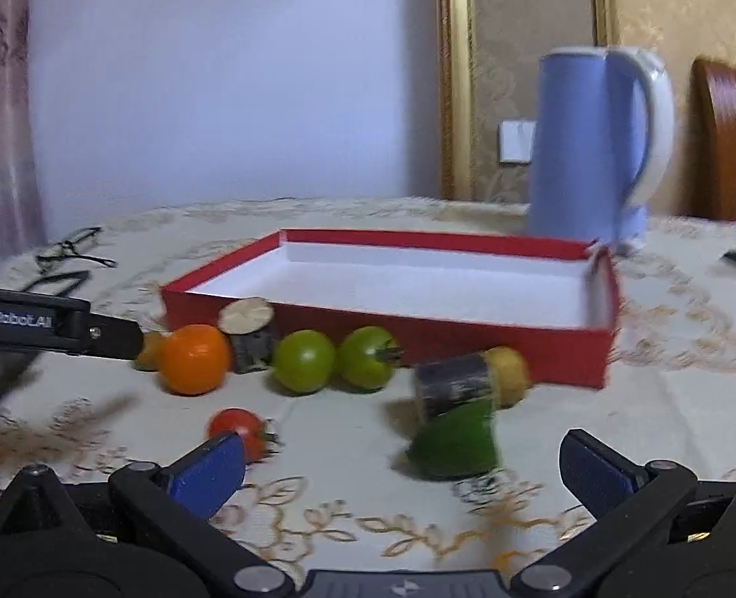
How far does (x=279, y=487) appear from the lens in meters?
0.194

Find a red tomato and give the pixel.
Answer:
[237,429]

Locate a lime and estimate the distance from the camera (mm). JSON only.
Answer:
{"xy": [459, 439], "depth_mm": 183}

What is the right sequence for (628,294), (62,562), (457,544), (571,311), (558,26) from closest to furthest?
(62,562) → (457,544) → (571,311) → (628,294) → (558,26)

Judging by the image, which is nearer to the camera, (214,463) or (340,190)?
(214,463)

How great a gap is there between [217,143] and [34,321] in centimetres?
112.7

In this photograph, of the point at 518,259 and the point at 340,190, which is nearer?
the point at 518,259

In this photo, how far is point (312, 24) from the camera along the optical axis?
1051 millimetres

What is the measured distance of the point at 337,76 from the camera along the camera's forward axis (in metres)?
1.090

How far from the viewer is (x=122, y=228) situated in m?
0.822

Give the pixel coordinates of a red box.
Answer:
(397, 301)

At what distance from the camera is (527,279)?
0.409 metres

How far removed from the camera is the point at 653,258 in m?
0.472

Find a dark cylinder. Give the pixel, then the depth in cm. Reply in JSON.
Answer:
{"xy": [455, 386], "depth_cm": 20.9}

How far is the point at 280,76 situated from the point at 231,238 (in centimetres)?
64.8

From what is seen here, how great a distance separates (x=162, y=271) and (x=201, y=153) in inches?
30.74

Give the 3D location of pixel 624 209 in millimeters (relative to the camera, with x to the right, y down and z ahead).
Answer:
(275, -100, 471)

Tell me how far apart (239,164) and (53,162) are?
0.647 metres

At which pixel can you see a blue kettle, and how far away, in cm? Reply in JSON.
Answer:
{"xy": [592, 145], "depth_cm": 46.4}

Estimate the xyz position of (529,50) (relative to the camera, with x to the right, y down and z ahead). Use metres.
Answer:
(0.345, -0.552, 0.935)

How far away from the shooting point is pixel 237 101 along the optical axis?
1.134m

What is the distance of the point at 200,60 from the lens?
110.5cm
